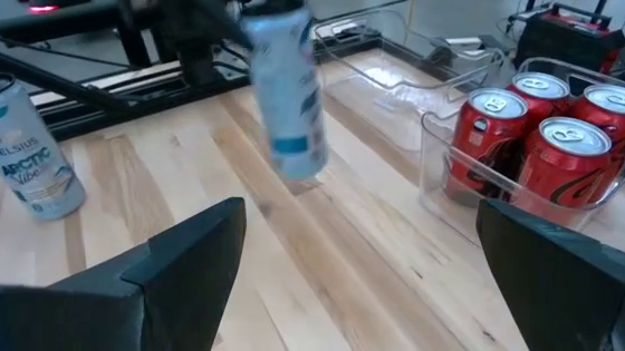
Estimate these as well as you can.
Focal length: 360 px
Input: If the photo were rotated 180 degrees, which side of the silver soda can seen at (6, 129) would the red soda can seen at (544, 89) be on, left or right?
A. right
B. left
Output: B
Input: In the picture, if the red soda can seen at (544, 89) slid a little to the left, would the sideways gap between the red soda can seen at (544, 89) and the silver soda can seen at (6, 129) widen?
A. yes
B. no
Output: B
